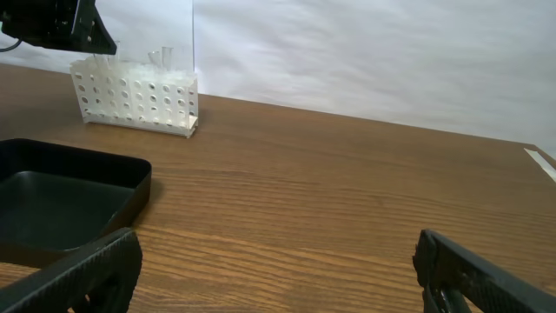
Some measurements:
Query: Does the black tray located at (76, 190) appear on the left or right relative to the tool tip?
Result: left
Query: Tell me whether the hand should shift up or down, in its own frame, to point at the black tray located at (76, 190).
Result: down
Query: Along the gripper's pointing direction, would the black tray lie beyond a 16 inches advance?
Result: no
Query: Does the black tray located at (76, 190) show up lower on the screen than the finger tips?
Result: no
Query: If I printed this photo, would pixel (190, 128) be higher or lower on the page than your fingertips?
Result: higher
